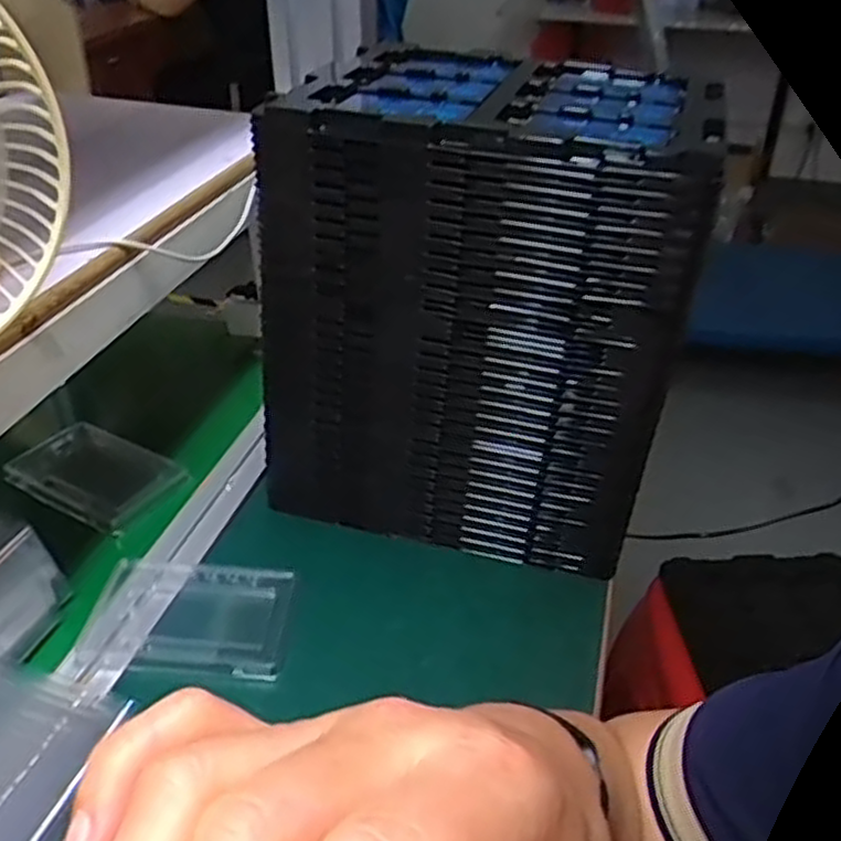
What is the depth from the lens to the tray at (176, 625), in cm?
55.0
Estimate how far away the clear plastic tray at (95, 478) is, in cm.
66.0
